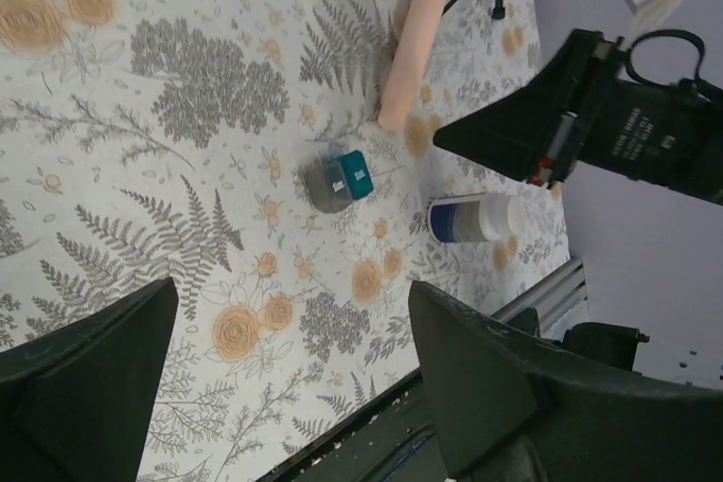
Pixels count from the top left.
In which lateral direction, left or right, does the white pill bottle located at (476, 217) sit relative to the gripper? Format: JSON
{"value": "right"}
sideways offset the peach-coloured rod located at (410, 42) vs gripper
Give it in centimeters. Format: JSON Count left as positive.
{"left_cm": -11.6}
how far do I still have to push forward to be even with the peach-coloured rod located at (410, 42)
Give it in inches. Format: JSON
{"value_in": 13.8}
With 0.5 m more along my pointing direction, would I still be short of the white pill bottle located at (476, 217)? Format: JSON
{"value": false}
